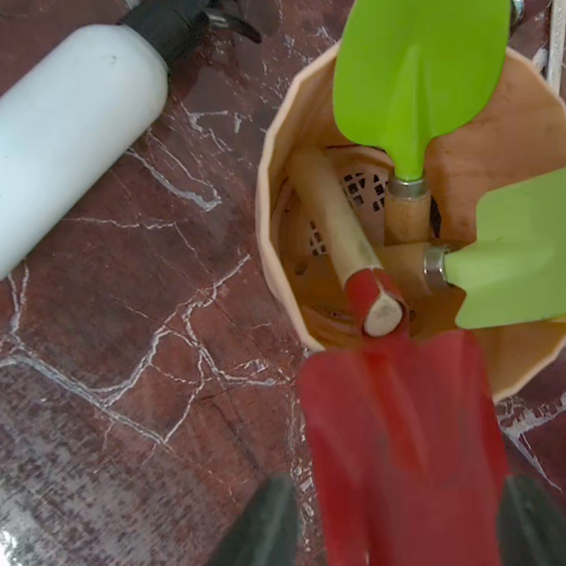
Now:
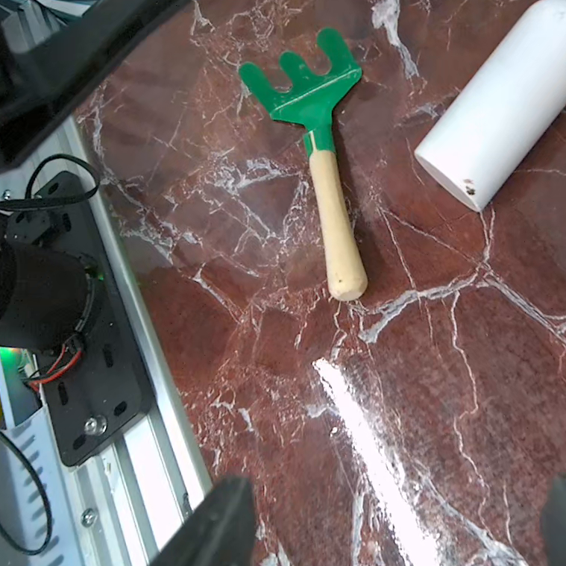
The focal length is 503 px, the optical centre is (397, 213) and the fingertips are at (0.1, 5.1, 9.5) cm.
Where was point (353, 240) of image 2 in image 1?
out of view
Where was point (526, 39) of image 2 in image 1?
[64, 82]
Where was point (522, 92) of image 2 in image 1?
[56, 150]
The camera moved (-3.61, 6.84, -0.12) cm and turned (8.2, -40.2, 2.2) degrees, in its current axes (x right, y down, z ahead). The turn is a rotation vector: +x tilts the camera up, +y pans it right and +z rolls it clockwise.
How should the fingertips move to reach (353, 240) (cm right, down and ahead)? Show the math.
Same point in image 1: out of view, so can't triangulate
Estimated depth: about 29.4 cm
Right of the camera = (x - centre x) * depth / focal length = (353 - 397) * 29.4 / 503 = -2.6 cm
Down from the camera = (y - centre y) * depth / focal length = (240 - 213) * 29.4 / 503 = 1.6 cm
Offset = (right, down, depth) - fingertips = (-2.6, 1.6, 29.4) - (0.1, 5.1, 9.5) = (-2.7, -3.5, 19.9) cm
Between the fingers? no
